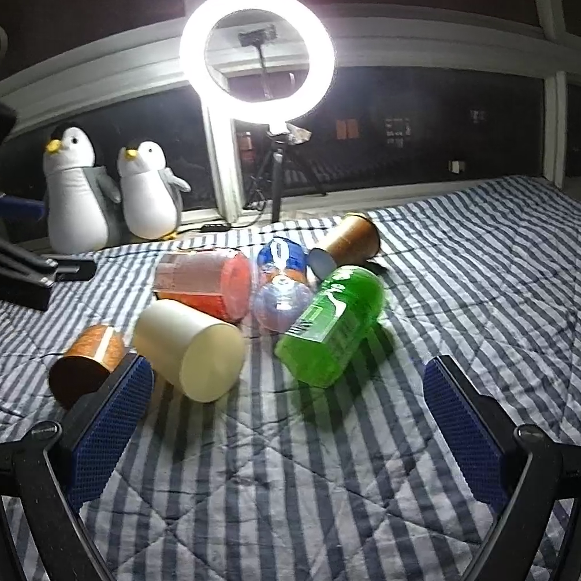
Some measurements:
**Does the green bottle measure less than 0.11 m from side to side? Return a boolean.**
true

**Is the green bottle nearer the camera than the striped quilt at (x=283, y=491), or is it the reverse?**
striped quilt

